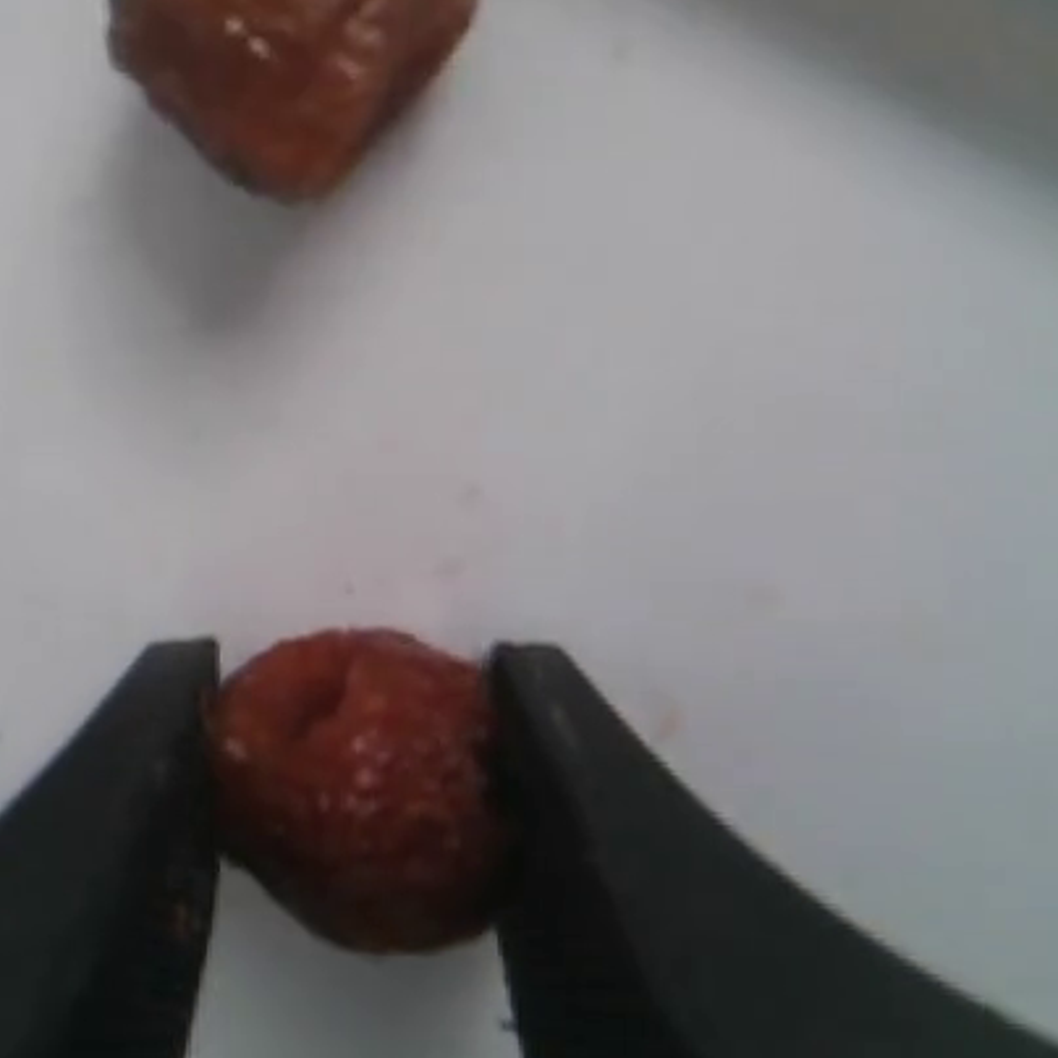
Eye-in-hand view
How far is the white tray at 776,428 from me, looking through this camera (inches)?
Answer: Roughly 4.3 in.
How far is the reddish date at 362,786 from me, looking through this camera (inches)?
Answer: Roughly 3.9 in.
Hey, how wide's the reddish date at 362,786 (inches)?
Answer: Roughly 0.9 in.
